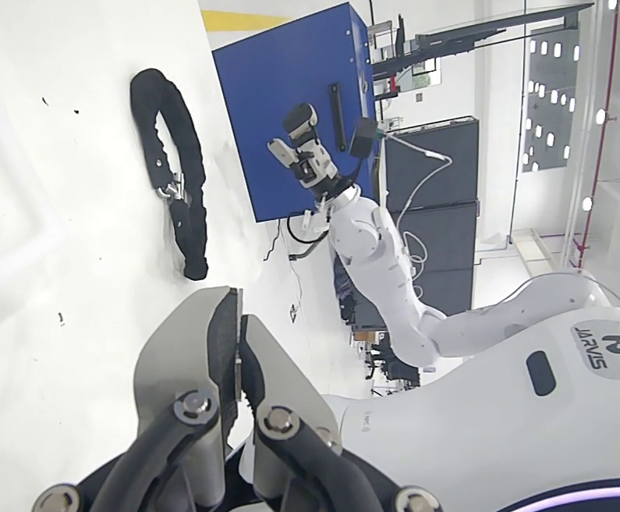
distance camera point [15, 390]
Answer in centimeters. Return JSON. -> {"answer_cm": 23.0}
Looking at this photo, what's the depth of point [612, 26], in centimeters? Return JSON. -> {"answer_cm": 580.9}
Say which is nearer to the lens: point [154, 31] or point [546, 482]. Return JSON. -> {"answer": "point [546, 482]"}
